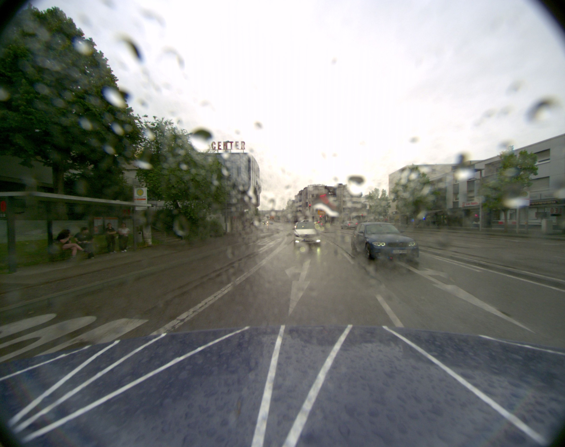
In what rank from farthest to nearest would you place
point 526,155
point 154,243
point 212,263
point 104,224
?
1. point 526,155
2. point 154,243
3. point 104,224
4. point 212,263

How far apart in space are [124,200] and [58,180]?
4597 mm

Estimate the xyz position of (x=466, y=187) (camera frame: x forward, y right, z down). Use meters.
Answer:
(29.61, 27.25, -5.65)

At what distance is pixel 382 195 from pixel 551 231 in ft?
96.3

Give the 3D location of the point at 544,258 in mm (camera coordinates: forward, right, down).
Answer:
(7797, 10246, 1282)

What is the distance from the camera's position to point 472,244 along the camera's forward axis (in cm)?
1230

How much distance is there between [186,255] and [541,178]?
3393 centimetres

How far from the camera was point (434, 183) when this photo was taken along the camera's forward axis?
38284 mm

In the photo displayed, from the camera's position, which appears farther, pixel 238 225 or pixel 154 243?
pixel 238 225

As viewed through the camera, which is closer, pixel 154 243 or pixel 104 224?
pixel 104 224

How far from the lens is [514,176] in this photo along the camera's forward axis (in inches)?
726

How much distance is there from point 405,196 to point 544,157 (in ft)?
56.5

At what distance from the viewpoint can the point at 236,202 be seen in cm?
2705

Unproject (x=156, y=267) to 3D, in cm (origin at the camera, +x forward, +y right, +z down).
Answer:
(736, -471, 153)

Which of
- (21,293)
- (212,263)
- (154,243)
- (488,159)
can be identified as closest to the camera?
(21,293)

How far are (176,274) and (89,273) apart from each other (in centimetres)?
295

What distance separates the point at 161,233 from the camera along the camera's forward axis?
15.6m

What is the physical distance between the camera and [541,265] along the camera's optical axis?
22.2ft

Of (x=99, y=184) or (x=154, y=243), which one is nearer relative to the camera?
(x=154, y=243)

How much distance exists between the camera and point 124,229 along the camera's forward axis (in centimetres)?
1044

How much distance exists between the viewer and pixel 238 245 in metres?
13.7

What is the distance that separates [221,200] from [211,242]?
3.69 meters

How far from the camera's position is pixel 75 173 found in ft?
61.1
